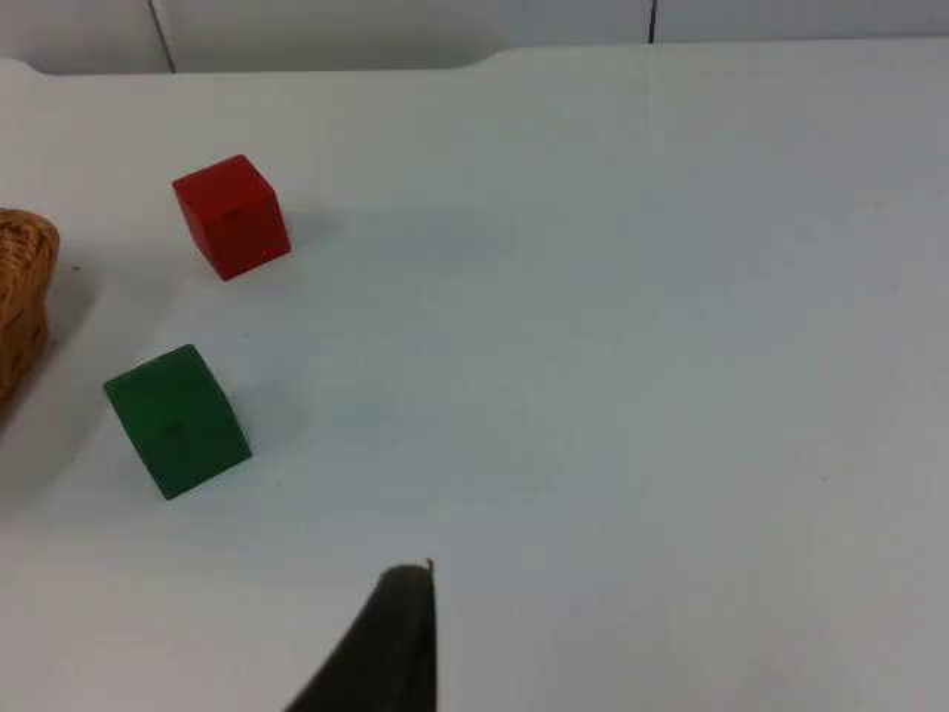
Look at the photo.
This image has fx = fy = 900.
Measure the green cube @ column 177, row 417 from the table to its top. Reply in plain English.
The green cube @ column 177, row 417 stands 51 millimeters high.
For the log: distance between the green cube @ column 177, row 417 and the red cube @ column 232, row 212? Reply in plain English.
The distance separating the green cube @ column 177, row 417 and the red cube @ column 232, row 212 is roughly 157 millimeters.
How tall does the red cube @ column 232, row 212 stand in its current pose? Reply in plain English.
In this pose, the height of the red cube @ column 232, row 212 is 51 millimeters.
